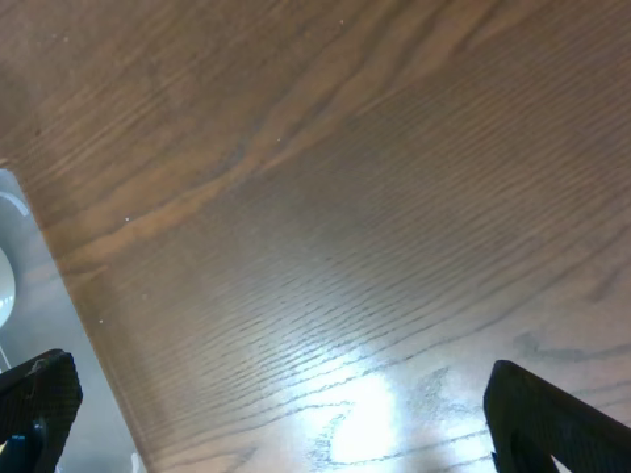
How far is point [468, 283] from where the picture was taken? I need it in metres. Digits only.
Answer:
0.293
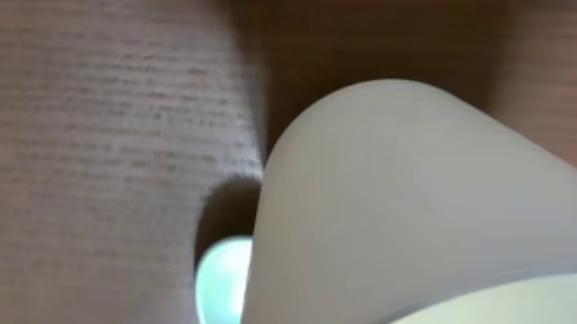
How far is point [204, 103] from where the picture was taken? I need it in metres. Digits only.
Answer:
0.140
